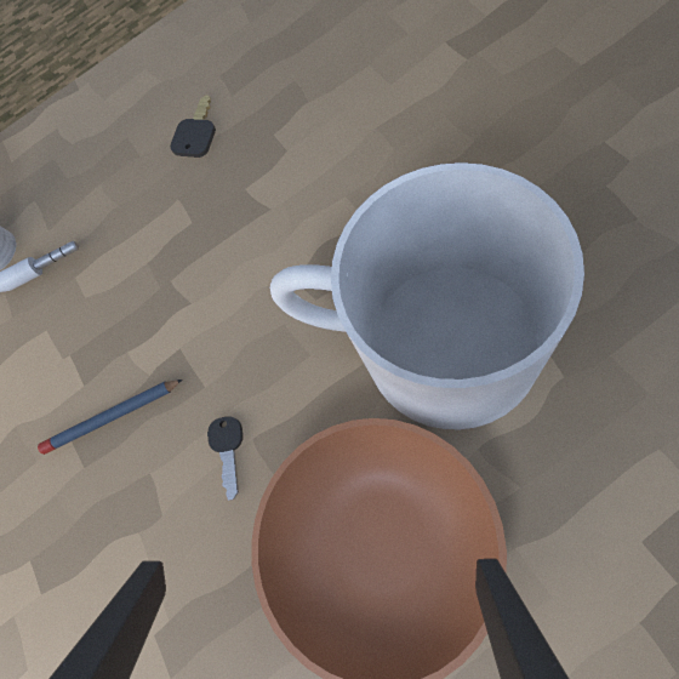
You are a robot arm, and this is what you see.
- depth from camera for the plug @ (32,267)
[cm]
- 33.1 cm
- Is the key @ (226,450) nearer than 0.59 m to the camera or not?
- yes
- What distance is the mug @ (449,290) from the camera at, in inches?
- 10.9 in
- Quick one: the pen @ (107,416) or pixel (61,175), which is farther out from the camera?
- pixel (61,175)
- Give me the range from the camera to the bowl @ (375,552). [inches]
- 9.6 in
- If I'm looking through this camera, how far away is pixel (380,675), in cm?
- 20.9 cm
